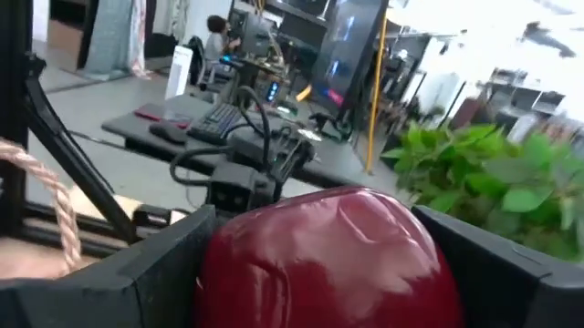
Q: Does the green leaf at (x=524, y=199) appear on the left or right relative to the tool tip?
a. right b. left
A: a
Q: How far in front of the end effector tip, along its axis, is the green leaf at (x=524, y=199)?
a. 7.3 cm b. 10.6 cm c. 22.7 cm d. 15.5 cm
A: d
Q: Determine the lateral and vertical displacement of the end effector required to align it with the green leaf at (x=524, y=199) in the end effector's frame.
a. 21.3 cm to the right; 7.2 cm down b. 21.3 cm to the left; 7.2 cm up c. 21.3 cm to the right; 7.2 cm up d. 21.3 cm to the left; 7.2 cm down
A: a
